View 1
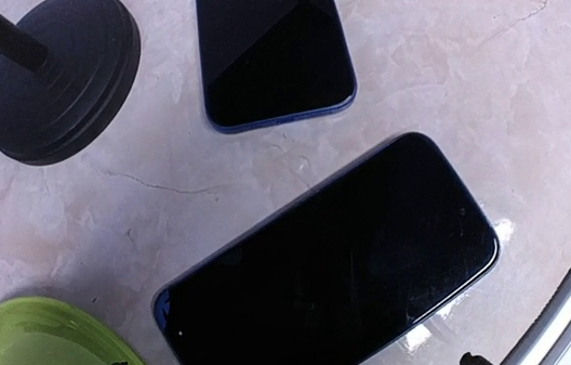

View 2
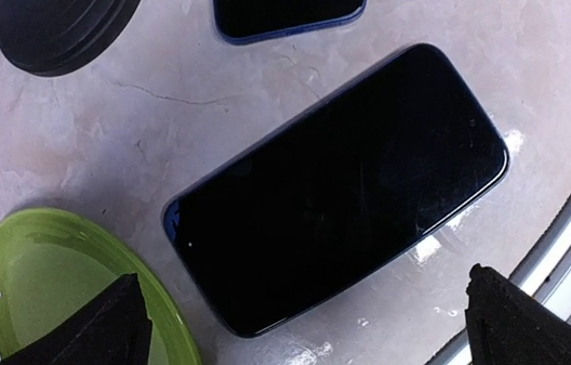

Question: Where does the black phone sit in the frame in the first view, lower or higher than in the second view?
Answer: lower

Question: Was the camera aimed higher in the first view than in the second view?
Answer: yes

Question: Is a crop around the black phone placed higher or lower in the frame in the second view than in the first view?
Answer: higher

